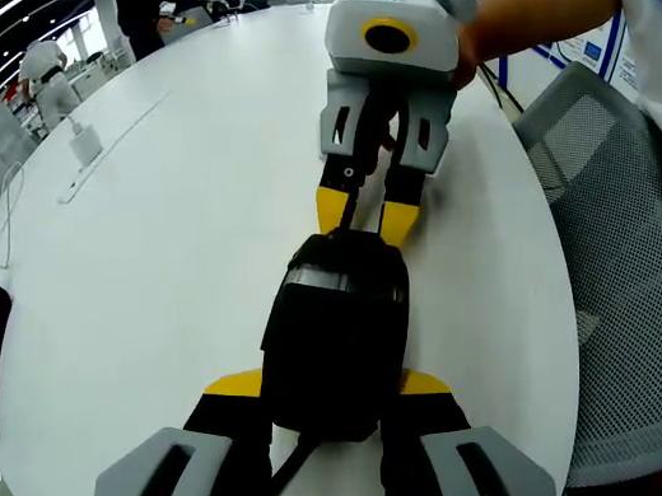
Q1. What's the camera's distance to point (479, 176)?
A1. About 0.230 metres from the camera.

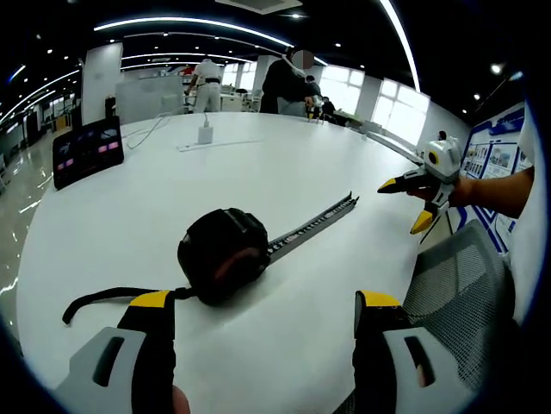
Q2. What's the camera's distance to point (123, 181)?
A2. About 0.289 metres from the camera.

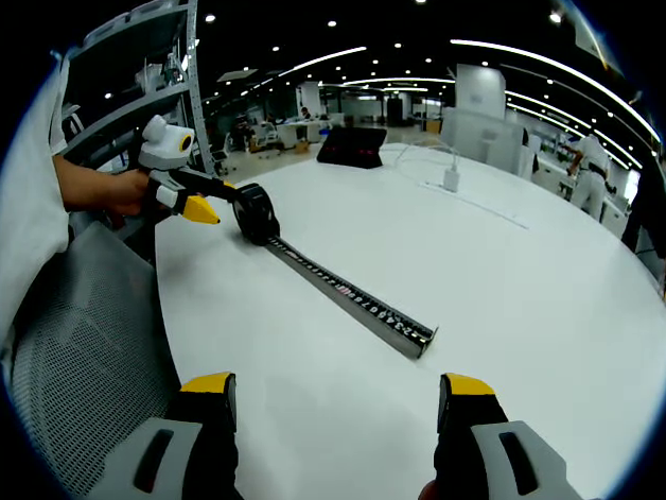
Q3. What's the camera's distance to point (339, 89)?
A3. About 4.754 metres from the camera.

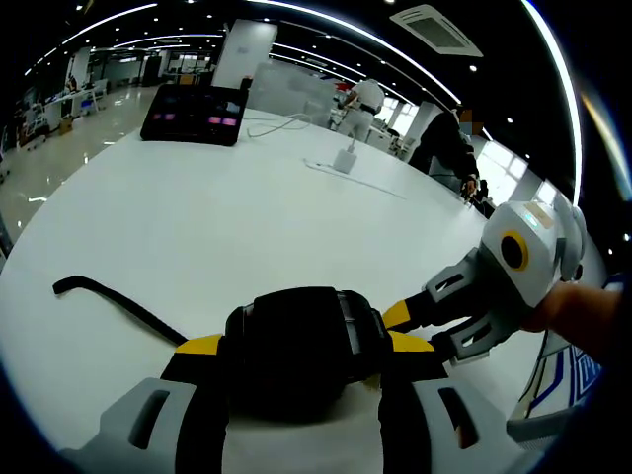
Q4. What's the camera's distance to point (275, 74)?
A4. About 0.793 metres from the camera.

